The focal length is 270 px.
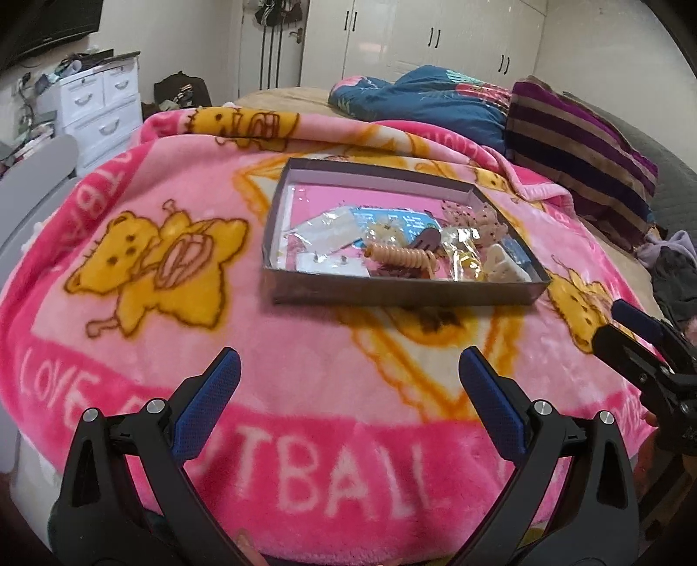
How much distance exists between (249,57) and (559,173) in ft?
10.86

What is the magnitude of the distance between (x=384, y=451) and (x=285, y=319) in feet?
0.40

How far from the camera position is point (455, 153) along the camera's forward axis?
0.52 meters

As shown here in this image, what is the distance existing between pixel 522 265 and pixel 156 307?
381 mm

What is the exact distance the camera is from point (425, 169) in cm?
48.5

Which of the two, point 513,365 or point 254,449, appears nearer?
point 254,449

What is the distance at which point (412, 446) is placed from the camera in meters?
0.15

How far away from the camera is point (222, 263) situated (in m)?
0.24

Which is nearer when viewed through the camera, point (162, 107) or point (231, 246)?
point (231, 246)

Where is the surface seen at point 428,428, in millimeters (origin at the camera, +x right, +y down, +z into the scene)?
(55, 103, 156)

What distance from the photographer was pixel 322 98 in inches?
40.63

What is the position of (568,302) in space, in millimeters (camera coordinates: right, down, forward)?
(303, 34, 277)

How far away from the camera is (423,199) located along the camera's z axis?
0.39 meters

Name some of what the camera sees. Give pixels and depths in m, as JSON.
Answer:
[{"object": "box", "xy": [405, 296], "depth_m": 0.220}]

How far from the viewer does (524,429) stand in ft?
0.19

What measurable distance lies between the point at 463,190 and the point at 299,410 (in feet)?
1.33

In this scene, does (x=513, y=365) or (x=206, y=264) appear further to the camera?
(x=206, y=264)

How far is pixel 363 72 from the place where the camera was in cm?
199.6
